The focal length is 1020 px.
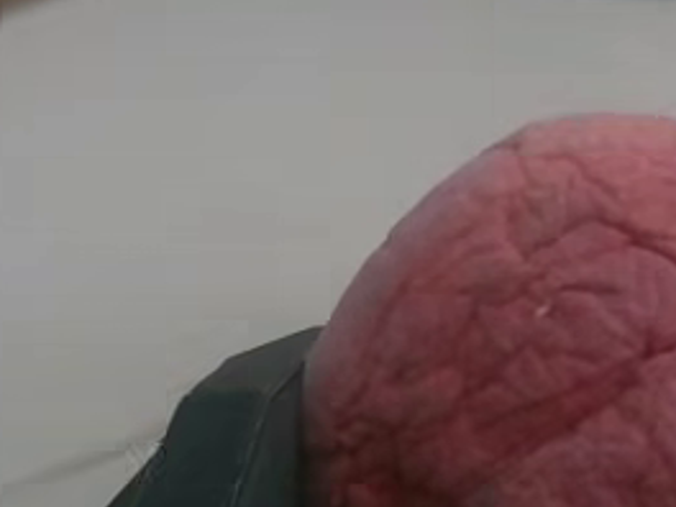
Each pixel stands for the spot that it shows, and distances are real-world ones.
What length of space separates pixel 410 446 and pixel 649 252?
21 mm

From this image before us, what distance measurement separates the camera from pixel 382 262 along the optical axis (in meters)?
0.080

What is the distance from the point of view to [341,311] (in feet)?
0.271

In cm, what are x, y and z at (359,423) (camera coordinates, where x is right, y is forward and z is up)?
(0.2, 7.4, -1.2)

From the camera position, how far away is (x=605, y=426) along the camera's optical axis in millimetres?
64

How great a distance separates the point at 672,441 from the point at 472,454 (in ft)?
0.045

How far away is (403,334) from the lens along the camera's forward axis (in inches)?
2.89

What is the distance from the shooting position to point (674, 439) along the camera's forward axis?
0.203 feet

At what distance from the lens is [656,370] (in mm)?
64

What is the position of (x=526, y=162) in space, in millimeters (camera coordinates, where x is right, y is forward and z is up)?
(14, 76, 7)

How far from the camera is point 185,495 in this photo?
0.068m

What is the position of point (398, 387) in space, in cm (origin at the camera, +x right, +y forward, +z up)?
(0.4, 7.2, -1.0)

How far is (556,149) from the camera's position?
75 mm

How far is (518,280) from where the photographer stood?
69mm
